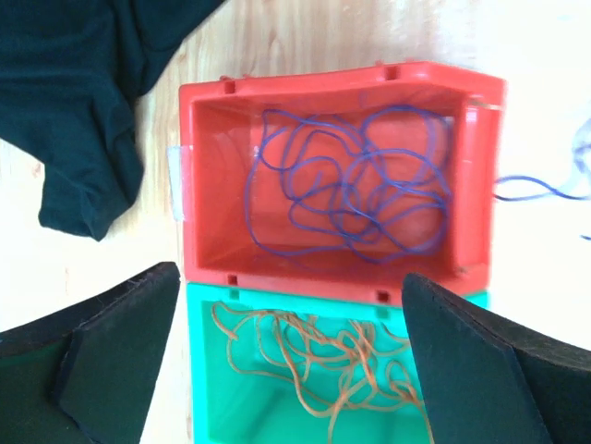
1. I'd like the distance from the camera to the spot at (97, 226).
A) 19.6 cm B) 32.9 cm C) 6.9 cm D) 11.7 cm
B)
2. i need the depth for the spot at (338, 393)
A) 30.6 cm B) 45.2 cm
A)
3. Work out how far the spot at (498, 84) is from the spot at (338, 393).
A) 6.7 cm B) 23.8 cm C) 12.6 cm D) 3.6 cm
B)
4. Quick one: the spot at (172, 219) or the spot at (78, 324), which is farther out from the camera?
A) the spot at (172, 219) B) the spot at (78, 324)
A)
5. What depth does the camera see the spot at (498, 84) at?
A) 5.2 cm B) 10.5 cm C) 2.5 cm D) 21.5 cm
D)
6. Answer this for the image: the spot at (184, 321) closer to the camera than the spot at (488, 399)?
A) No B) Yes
A)
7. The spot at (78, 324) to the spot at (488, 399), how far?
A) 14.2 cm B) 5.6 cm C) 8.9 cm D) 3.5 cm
C)
